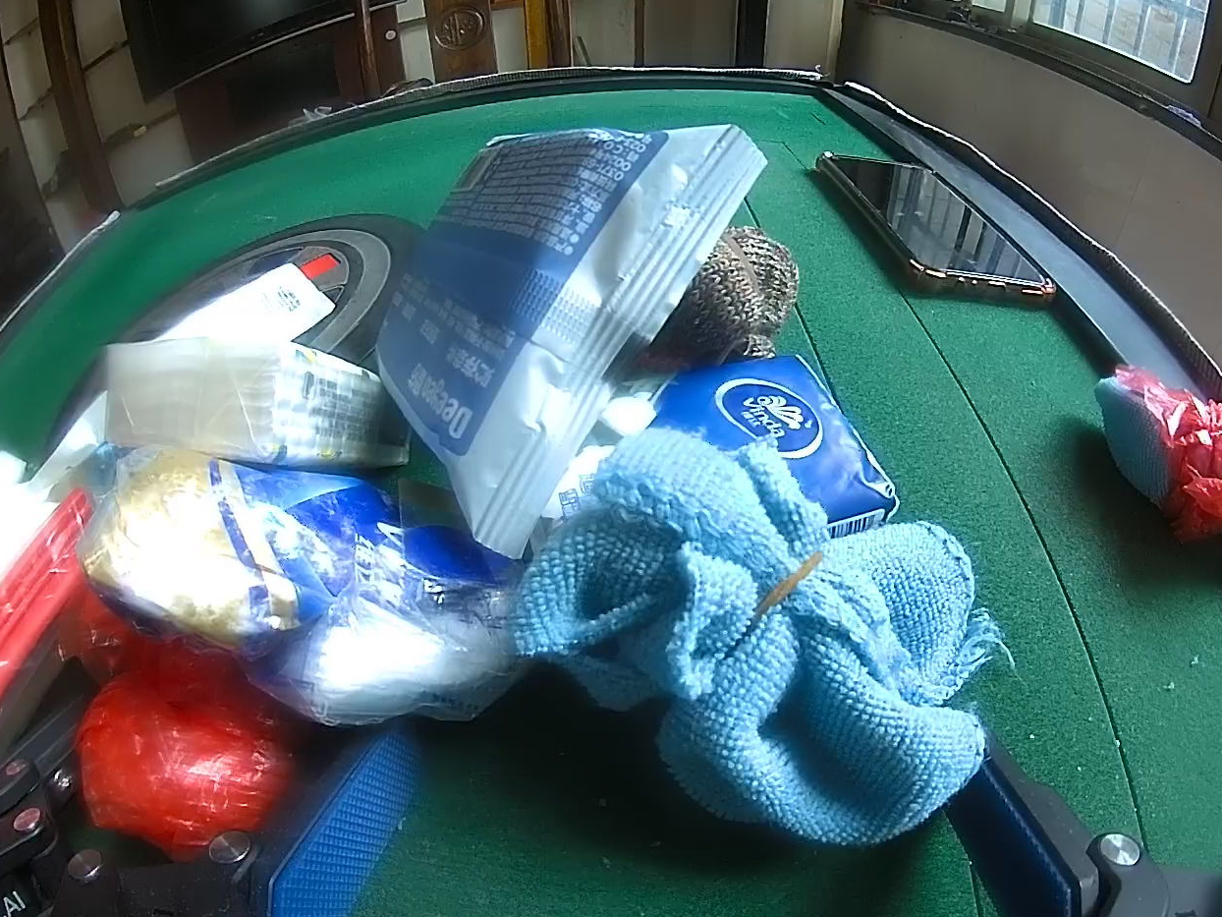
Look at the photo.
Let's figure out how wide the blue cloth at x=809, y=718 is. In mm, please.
around 42 millimeters

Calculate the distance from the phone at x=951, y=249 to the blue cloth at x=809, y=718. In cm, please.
around 23.1 centimeters

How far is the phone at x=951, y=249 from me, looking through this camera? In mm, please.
around 216 millimeters

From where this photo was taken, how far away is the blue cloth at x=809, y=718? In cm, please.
around 7.3 centimeters

